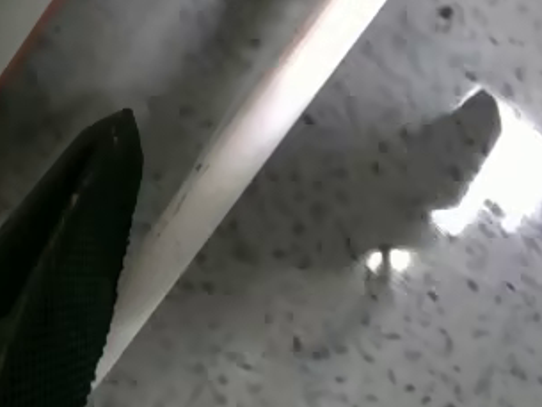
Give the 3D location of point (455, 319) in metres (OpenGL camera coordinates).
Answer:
(0.051, -0.031, -0.156)

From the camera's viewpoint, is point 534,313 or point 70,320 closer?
point 70,320

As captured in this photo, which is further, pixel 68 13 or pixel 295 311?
pixel 295 311

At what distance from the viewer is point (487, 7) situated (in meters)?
0.135

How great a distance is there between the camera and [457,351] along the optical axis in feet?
0.521

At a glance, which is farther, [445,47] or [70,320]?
[445,47]

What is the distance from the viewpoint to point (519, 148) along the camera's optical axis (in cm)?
14.4

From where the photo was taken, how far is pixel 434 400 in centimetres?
16.2

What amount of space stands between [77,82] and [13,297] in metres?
0.067

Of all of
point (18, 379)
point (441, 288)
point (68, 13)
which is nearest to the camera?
point (18, 379)

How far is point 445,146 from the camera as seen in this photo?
14.4 cm

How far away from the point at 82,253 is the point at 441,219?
0.092 meters

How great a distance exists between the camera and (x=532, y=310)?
15.6cm

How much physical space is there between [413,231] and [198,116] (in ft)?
0.206

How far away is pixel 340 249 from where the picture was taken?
15.0cm

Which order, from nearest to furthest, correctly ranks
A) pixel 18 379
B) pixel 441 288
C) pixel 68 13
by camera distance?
1. pixel 18 379
2. pixel 68 13
3. pixel 441 288

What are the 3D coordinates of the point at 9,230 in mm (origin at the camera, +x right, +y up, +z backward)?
(-40, -4, -92)

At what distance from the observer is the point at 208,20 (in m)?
0.134

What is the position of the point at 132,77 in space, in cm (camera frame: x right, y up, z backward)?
(-3.3, 3.0, -13.7)

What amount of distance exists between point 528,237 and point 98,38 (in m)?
0.121

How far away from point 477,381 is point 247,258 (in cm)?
7.4

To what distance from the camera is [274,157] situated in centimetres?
14.3
